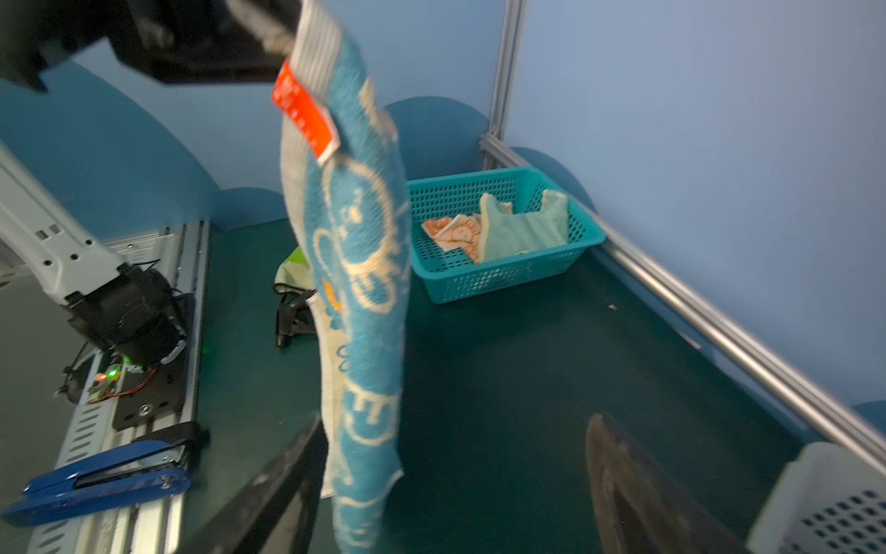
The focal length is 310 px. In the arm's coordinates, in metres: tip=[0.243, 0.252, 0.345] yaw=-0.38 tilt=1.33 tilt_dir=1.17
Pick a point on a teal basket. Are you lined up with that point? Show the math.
Teal basket: at (499, 276)
Where the gripper would land if it went straight down: below the picture
Gap right in the picture ≈ 0.121 m
Gap up in the picture ≈ 0.342 m
Picture right, in the arm's axes = (cos(yaw), sin(yaw)) = (cos(-0.38), sin(-0.38)) = (0.929, -0.371)
Picture up, in the arm's axes = (-sin(yaw), cos(yaw)) = (0.371, 0.929)
Move = gap right · picture right + gap up · picture up = 0.121 · (0.929, -0.371) + 0.342 · (0.371, 0.929) = (0.239, 0.273) m
Target = tip + move = (0.243, 0.252) + (0.239, 0.273) = (0.482, 0.525) m
Length of the move = √(0.239² + 0.273²) = 0.363 m
Lined up (within 0.02 m)? 0.363 ≥ 0.02, so no
